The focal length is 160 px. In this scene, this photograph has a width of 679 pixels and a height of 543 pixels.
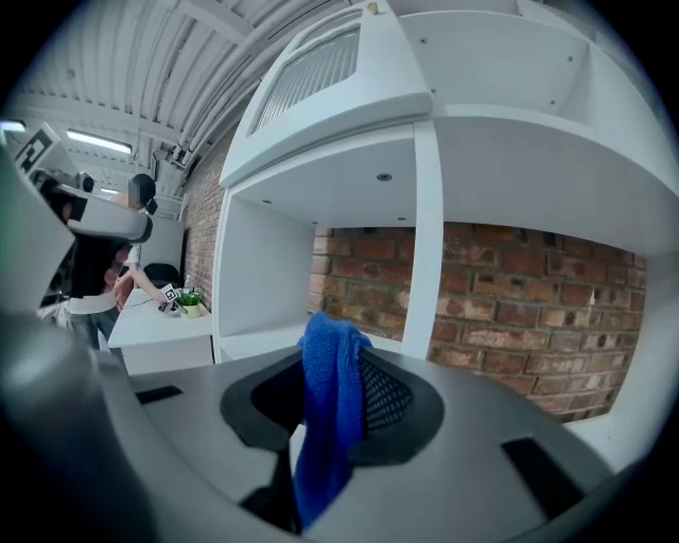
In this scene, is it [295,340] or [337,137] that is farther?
[295,340]

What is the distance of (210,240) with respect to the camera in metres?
1.034

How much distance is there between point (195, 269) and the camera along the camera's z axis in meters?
1.237

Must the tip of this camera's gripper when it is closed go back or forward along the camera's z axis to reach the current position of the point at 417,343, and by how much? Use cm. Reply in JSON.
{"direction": "back", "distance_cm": 2.3}

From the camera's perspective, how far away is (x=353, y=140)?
0.358 ft

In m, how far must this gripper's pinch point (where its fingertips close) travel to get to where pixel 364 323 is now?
0.338

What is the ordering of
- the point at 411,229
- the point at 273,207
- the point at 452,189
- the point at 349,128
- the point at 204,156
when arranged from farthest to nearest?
the point at 204,156
the point at 411,229
the point at 273,207
the point at 452,189
the point at 349,128

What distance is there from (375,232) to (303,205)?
227mm

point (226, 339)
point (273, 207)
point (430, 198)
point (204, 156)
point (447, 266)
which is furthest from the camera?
point (204, 156)

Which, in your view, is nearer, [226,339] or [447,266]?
[226,339]

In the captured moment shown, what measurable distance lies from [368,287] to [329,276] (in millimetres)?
127

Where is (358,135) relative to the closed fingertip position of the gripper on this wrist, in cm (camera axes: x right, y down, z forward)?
(2.4, -16.1, 0.0)

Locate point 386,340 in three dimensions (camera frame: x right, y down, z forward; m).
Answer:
(0.098, 0.143, 0.295)

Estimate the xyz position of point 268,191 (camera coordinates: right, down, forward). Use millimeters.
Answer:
(-95, -107, 200)

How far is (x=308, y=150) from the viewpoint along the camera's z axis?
132 millimetres

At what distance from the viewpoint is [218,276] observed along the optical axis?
0.218 metres

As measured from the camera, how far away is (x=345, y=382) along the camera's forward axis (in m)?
0.091

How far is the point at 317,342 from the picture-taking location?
0.092 m

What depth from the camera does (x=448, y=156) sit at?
0.111m

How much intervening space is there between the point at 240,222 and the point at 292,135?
0.169 metres

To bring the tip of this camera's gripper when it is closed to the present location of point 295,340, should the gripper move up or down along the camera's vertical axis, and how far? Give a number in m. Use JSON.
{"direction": "down", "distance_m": 0.075}

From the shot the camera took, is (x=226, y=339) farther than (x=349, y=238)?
No

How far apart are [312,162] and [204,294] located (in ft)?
4.739

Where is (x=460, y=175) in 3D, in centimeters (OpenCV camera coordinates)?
(13.3, -10.1, 13.3)

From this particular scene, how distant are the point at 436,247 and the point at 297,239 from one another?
12.40 inches

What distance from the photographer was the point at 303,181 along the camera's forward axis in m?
0.171

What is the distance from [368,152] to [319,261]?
405mm
